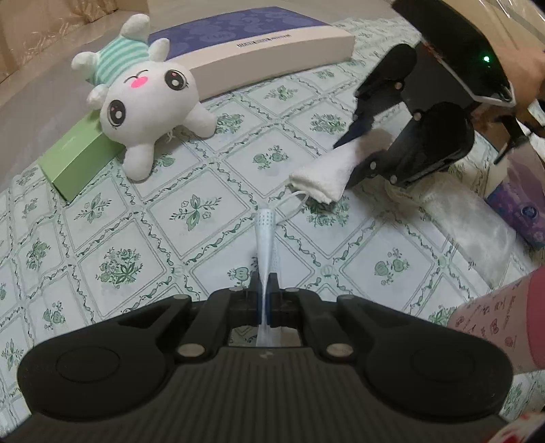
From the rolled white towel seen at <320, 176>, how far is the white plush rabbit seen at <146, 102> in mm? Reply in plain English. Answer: The white plush rabbit seen at <146, 102> lies at a distance from the rolled white towel seen at <320, 176> of about 190 mm.
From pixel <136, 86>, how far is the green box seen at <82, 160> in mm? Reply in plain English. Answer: The green box seen at <82, 160> lies at a distance from pixel <136, 86> of about 112 mm.
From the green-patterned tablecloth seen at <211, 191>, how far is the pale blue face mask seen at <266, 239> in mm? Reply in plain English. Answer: The pale blue face mask seen at <266, 239> lies at a distance from the green-patterned tablecloth seen at <211, 191> of about 119 mm.
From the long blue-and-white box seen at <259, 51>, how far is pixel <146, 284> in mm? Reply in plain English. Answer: Pixel <146, 284> lies at a distance from the long blue-and-white box seen at <259, 51> of about 334 mm.
